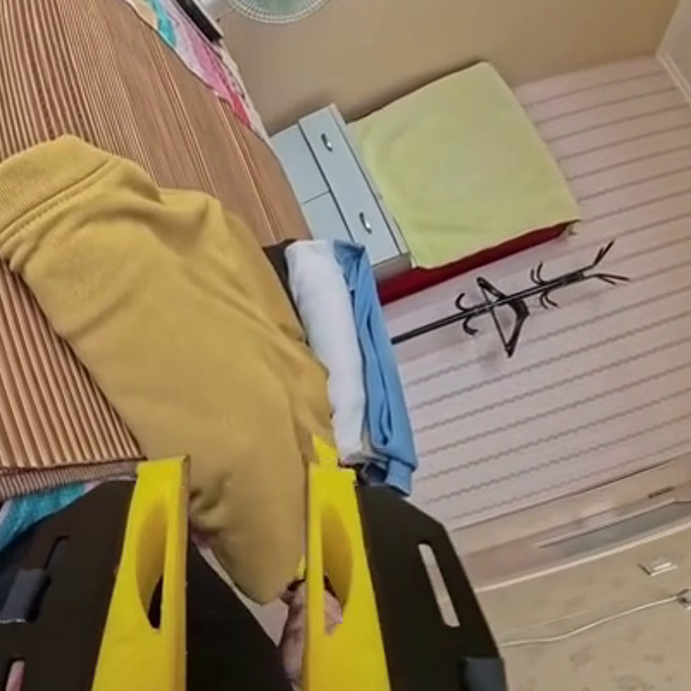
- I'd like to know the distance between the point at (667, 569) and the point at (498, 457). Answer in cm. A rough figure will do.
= 140
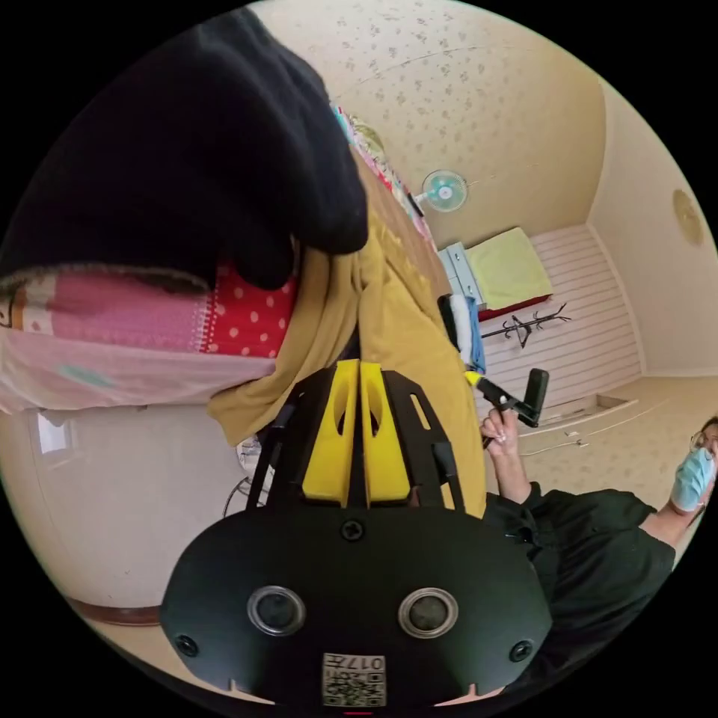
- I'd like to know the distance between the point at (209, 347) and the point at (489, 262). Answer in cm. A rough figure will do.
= 312
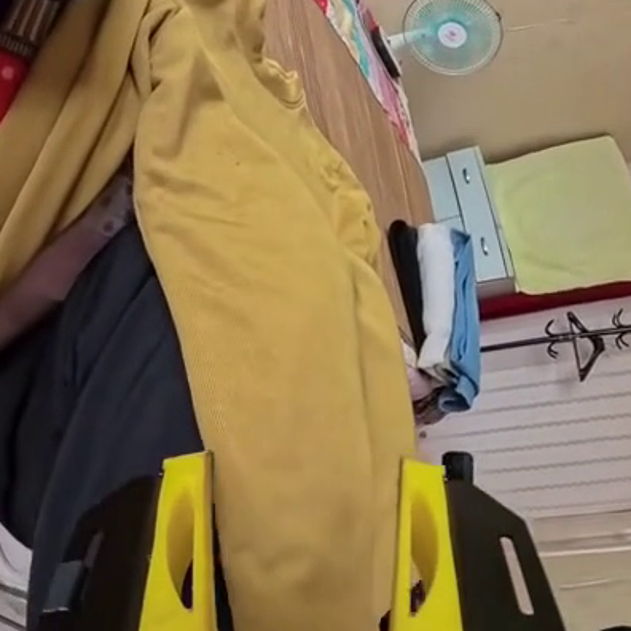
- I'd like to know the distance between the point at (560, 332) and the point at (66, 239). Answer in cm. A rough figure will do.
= 297
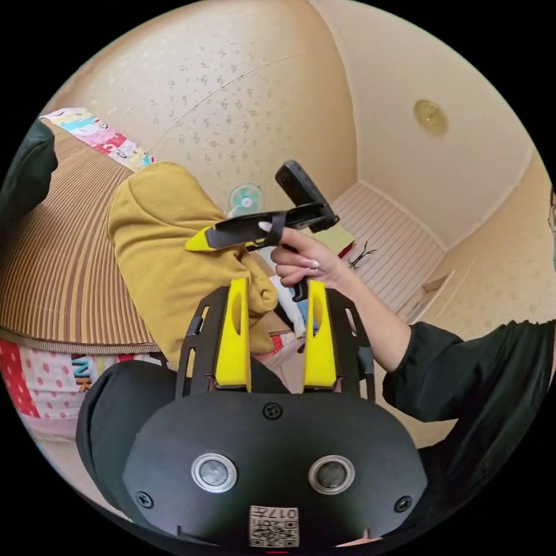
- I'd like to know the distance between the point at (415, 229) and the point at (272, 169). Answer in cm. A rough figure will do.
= 288
